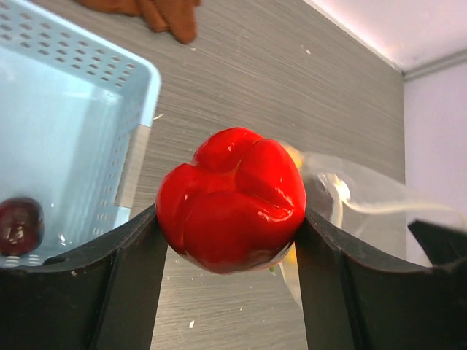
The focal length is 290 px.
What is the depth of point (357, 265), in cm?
7.0
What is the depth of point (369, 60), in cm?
70.0
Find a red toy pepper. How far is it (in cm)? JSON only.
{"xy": [230, 205], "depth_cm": 10.5}
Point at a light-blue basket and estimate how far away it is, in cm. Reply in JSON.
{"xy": [78, 96], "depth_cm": 31.6}
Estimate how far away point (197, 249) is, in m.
0.108
